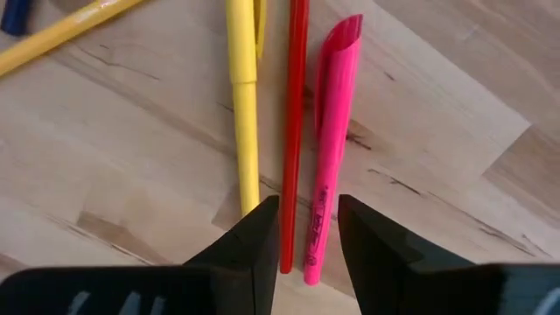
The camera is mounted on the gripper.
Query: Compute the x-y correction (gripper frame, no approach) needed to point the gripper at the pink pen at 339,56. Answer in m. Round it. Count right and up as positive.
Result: [0.01, 0.05]
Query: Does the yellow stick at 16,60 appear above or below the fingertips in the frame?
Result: above
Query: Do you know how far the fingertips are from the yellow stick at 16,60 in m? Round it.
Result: 0.14
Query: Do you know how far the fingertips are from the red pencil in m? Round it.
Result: 0.04
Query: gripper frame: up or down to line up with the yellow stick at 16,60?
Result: up
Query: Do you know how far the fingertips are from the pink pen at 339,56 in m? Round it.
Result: 0.06
